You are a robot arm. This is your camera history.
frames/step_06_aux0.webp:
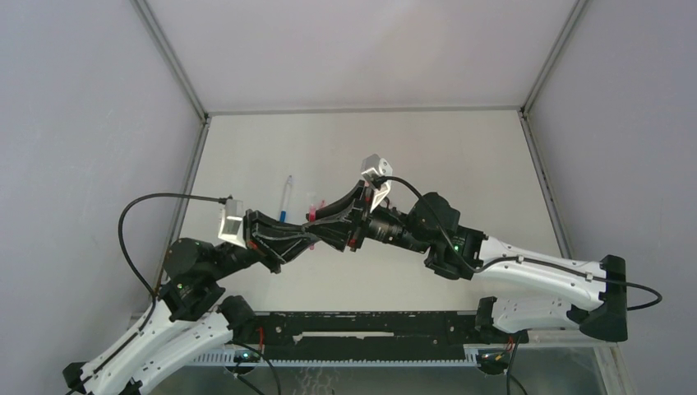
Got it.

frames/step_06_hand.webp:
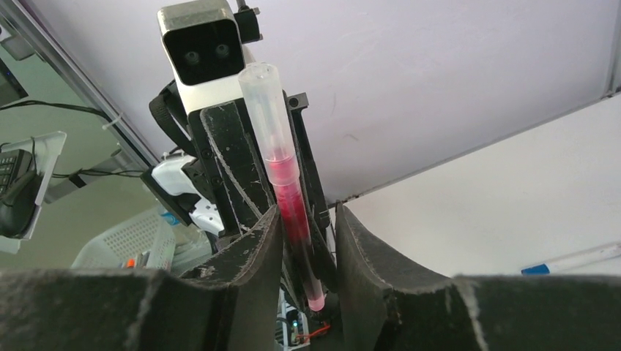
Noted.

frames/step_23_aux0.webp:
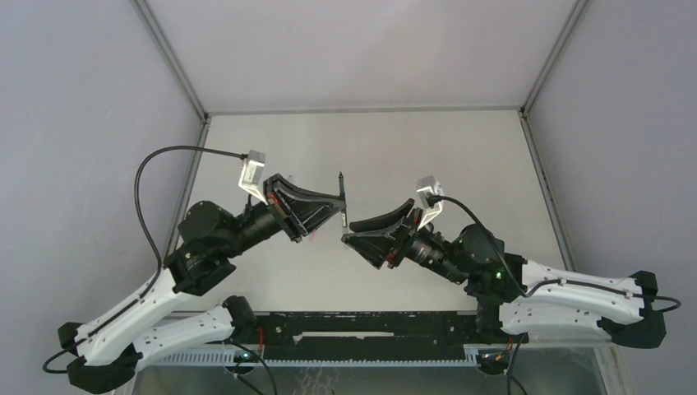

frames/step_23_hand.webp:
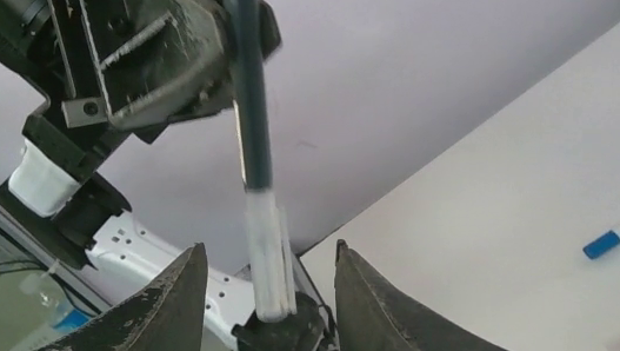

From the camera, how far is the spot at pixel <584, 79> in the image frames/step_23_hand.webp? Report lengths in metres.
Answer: 0.754 m
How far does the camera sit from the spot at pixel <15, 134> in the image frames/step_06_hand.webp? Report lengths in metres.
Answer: 0.606 m
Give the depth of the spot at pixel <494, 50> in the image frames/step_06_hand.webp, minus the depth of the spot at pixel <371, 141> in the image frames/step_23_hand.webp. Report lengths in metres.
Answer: -0.179 m
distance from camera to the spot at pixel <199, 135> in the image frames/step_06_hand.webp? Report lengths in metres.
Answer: 0.193 m
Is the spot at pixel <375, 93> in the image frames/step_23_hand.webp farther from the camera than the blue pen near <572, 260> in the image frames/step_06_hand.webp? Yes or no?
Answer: Yes
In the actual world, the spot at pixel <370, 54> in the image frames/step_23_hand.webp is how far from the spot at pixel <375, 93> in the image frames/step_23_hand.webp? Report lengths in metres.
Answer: 0.061 m
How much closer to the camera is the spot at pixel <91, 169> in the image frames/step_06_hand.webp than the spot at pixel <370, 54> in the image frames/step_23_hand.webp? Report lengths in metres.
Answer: 0.129 m
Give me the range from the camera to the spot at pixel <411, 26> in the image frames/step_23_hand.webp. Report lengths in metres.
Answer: 0.778 m
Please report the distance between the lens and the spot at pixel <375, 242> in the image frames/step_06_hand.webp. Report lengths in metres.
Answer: 0.098 m
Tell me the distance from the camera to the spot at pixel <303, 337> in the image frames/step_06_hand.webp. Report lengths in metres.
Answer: 0.522 m
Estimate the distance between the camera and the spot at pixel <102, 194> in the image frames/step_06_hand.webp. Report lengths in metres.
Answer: 0.797 m
